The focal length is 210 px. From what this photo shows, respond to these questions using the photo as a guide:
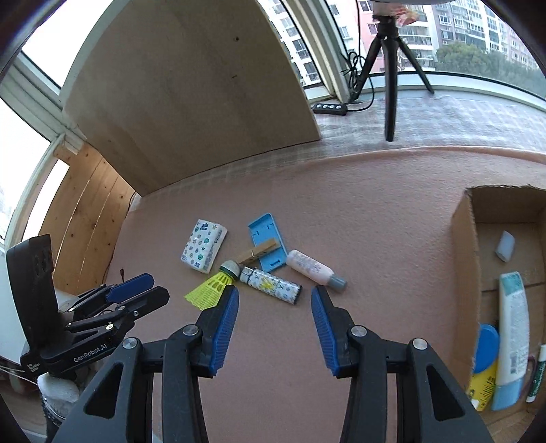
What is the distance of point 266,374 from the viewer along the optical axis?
206 mm

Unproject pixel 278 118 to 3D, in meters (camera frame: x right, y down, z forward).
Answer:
(0.008, -0.187, 0.295)

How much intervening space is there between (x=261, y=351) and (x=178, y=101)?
40.6cm

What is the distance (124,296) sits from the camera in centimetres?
18.4

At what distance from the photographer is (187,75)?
241 millimetres

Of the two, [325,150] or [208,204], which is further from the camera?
[208,204]

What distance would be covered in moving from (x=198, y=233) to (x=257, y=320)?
157 mm

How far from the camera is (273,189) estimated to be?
1.026ft

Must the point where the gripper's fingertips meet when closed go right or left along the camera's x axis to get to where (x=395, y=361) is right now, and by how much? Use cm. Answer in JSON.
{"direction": "right", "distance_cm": 4.5}

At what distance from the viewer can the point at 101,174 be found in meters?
0.489

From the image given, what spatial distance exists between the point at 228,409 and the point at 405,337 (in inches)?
9.10

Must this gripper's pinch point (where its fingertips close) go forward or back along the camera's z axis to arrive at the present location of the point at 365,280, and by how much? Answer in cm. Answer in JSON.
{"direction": "forward", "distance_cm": 7.4}

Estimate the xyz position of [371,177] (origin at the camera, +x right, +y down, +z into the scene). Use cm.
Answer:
(12.7, -7.7, 24.6)

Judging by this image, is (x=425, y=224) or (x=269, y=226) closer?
(x=425, y=224)

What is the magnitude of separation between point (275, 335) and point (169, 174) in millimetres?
437

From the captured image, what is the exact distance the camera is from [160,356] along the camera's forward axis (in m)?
0.063

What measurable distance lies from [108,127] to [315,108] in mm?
477

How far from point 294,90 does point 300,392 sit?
386mm

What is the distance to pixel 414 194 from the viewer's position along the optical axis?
21.1 cm

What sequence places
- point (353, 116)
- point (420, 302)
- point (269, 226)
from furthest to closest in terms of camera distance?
point (353, 116), point (269, 226), point (420, 302)

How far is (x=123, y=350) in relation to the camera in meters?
0.057

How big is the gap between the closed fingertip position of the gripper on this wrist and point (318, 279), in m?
0.096

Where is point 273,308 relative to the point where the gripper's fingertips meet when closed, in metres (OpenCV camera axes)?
(-0.002, 0.047, 0.109)

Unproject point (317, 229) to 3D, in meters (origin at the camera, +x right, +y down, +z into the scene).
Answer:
(0.053, -0.009, 0.254)

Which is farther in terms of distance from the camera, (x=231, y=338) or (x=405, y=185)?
(x=231, y=338)

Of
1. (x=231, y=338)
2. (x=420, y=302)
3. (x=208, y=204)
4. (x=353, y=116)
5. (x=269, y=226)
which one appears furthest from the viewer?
(x=208, y=204)

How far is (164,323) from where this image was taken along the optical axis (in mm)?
308
